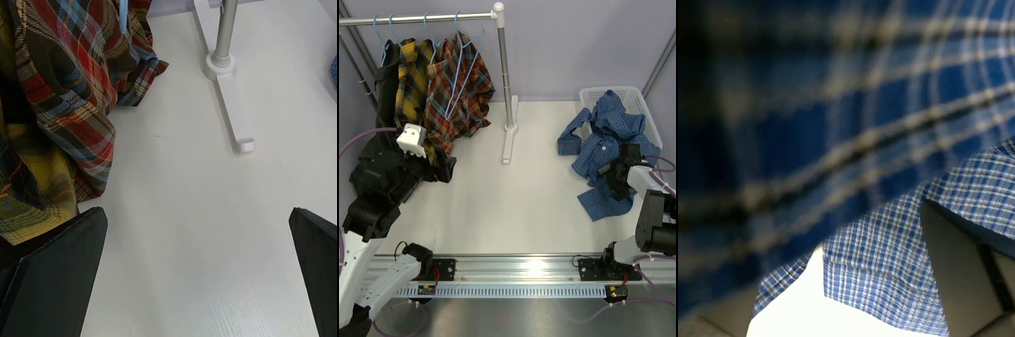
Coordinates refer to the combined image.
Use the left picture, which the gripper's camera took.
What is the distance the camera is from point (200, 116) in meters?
0.562

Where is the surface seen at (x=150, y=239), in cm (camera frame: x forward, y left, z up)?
(46.7, 2.5, -10.2)

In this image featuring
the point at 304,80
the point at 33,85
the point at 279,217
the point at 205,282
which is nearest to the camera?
the point at 33,85

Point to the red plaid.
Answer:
[70, 63]

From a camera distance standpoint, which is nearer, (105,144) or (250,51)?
(105,144)

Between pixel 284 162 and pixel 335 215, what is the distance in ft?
0.382

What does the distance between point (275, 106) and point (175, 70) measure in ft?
0.648

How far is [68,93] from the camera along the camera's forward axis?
0.231 metres

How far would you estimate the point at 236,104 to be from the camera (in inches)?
21.61

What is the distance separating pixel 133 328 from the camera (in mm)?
416

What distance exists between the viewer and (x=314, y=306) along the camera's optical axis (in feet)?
0.381

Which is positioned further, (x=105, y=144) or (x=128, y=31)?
(x=128, y=31)

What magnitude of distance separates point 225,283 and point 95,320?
0.177 metres

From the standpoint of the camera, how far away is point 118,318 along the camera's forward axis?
1.384 feet

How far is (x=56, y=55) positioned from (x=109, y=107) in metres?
0.155

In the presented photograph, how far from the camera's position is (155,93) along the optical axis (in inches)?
22.99

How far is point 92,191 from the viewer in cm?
45.2

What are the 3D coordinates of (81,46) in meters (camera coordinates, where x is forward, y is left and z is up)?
(0.276, 0.071, 0.100)
